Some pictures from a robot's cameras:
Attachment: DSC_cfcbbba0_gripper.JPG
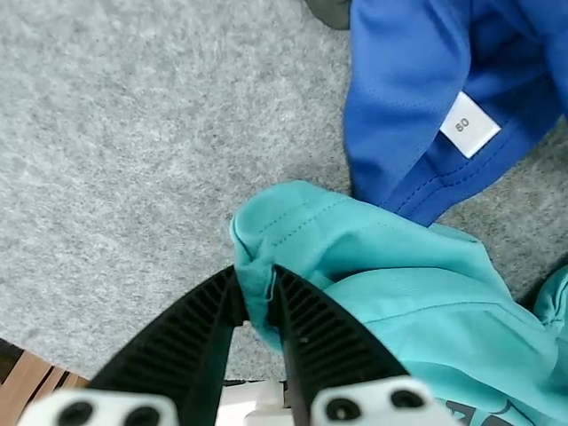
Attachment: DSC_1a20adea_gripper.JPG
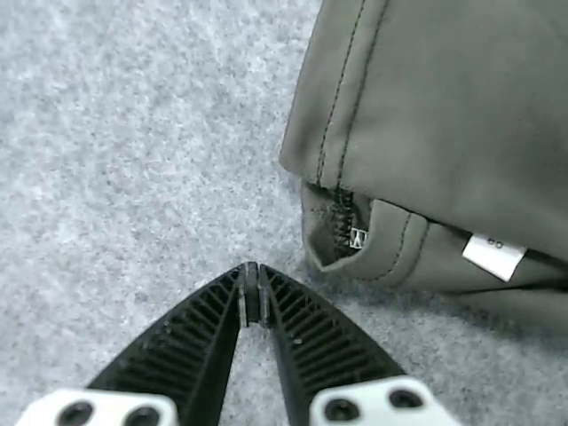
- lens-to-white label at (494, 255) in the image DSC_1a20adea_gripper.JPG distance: 118 mm.
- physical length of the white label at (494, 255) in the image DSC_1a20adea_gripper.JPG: 15 mm.
